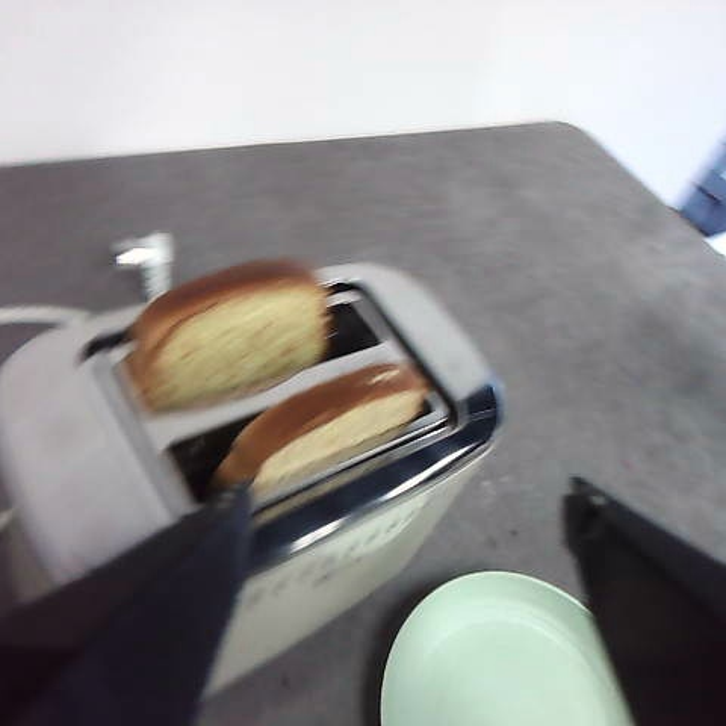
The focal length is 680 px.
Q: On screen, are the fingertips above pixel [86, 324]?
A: no
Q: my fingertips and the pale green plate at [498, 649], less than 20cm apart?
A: no
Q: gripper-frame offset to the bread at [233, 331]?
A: 8.6cm to the left; 3.0cm down; 20.3cm forward
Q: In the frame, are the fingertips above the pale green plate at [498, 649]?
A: yes
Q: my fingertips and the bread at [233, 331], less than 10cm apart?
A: no
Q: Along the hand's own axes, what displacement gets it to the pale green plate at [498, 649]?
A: 6.2cm to the right; 28.7cm down; 26.9cm forward
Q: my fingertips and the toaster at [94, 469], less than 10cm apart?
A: no
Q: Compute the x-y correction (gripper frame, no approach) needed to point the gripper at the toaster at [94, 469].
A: 13.6cm to the left; 7.4cm down
